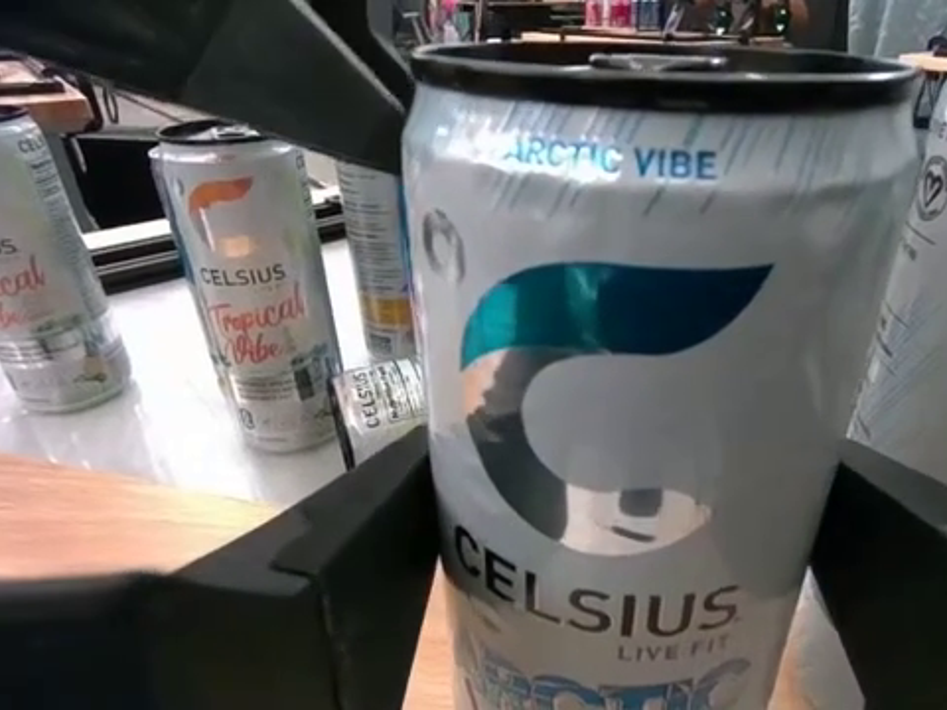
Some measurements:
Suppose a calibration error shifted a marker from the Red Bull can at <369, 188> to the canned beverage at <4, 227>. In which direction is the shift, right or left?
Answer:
Left
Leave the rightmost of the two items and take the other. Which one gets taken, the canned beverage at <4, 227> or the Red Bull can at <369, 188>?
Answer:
The canned beverage
